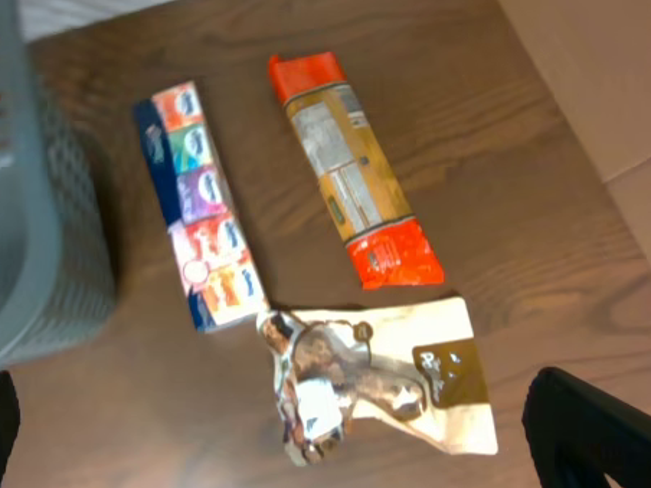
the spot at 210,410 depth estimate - 18.7in
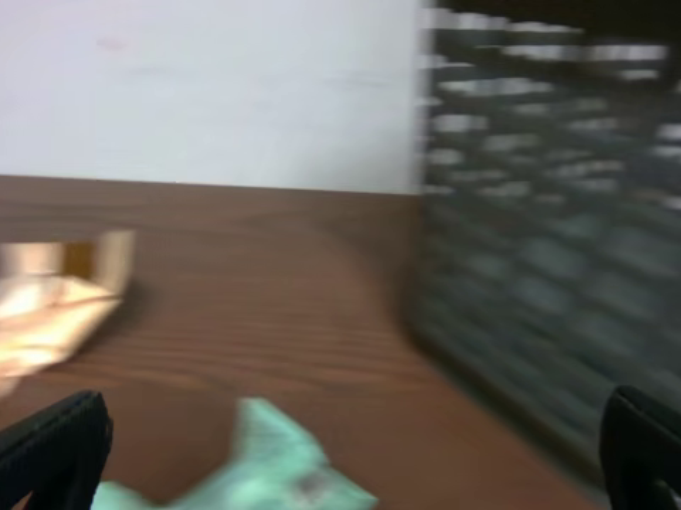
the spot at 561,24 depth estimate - 7.6in
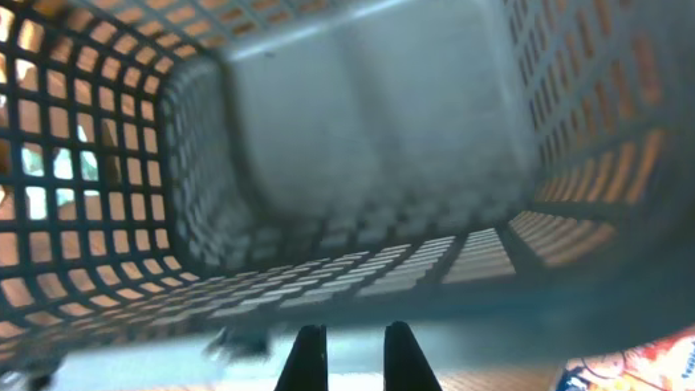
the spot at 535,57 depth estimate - 11.6in
